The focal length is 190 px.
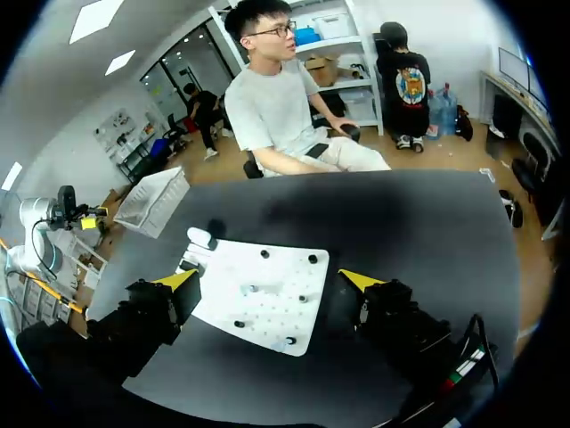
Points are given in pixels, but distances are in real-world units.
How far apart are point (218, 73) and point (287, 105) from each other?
3745mm

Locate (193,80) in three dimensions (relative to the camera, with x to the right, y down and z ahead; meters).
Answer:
(-1.848, -2.906, 3.285)

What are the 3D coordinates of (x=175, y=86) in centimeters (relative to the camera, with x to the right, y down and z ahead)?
(-232.4, -282.4, 326.7)

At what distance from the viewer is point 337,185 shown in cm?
35.7

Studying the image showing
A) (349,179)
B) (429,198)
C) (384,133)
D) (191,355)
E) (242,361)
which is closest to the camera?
(242,361)

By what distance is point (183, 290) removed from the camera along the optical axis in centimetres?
8.4

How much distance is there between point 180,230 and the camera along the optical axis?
17.91 inches

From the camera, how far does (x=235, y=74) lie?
2.943m

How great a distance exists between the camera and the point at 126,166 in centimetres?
274.7

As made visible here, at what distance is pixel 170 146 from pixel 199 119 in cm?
134.5

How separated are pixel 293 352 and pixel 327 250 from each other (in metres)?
0.160

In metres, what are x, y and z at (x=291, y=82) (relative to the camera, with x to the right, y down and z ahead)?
(0.061, -0.460, 0.579)

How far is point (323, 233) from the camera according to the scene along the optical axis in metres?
0.300

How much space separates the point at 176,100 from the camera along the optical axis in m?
3.545

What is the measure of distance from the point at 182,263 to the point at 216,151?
8.148 ft

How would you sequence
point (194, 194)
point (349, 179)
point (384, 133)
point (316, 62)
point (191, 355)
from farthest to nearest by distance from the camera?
point (384, 133), point (316, 62), point (194, 194), point (349, 179), point (191, 355)

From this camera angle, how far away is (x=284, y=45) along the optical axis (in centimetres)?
43.4

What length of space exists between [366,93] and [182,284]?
203.0 cm

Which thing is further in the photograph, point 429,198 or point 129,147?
point 129,147

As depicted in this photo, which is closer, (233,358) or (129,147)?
(233,358)

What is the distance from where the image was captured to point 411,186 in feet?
0.929

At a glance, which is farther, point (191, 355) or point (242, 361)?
point (191, 355)

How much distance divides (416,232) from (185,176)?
2756 mm
